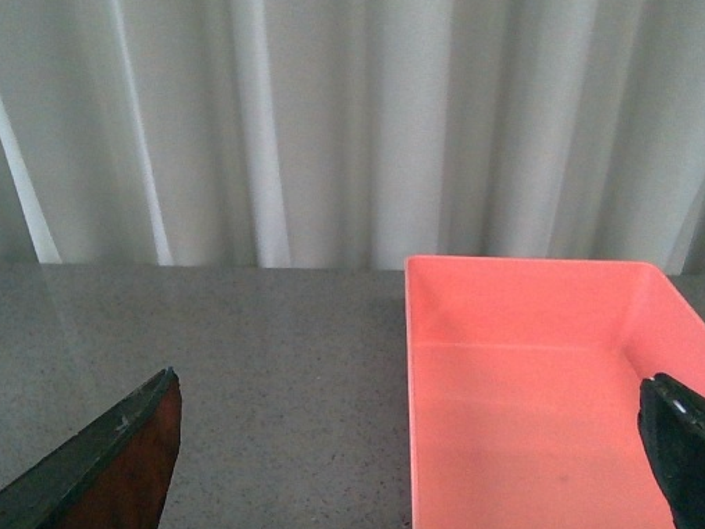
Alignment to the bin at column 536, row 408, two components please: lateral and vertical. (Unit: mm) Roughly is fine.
right 154 mm, then down 292 mm
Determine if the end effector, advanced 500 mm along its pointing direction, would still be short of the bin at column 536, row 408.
nope
